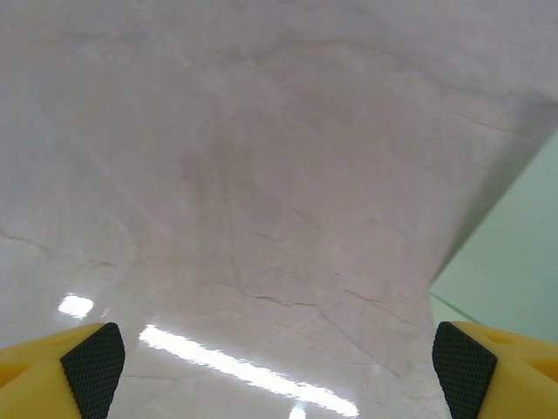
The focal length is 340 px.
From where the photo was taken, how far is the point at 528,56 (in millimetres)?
162

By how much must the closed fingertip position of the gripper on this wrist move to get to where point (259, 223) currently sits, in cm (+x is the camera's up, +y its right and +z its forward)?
(3.0, -0.7, 5.8)

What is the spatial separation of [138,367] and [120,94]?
0.382 ft

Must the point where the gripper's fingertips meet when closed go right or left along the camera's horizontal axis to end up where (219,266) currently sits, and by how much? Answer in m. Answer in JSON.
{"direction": "left", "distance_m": 0.025}

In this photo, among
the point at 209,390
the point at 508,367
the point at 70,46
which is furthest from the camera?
the point at 209,390

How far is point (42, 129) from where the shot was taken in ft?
0.436

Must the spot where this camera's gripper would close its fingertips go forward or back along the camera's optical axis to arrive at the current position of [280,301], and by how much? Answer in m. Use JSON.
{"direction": "forward", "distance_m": 0.064}

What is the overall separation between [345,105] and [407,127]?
0.031 m

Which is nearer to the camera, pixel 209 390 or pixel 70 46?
pixel 70 46

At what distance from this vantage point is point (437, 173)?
0.161m

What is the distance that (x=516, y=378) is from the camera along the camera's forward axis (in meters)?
0.063

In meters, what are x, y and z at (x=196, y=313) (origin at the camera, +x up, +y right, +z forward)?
(-0.046, -0.034, 0.151)

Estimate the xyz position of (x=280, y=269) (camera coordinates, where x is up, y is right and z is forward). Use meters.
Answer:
(-0.026, 0.003, 0.155)

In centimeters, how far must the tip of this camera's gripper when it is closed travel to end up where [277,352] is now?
7.3

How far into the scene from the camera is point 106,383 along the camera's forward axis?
0.085 m

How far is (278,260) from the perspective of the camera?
15.4 centimetres

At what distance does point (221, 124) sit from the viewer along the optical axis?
14.3 cm

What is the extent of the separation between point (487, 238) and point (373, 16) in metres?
0.120

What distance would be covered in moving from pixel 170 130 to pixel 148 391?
0.378ft

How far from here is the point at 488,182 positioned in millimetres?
166

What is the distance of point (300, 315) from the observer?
0.521 ft

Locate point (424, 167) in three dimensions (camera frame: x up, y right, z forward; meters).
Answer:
(0.020, 0.070, 0.160)

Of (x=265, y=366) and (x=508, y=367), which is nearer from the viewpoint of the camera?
(x=508, y=367)

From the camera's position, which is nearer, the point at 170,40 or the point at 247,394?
the point at 170,40

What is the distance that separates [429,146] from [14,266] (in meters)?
0.187

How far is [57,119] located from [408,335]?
0.605 feet

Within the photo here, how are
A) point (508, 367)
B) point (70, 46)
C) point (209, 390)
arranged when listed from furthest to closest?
point (209, 390)
point (70, 46)
point (508, 367)
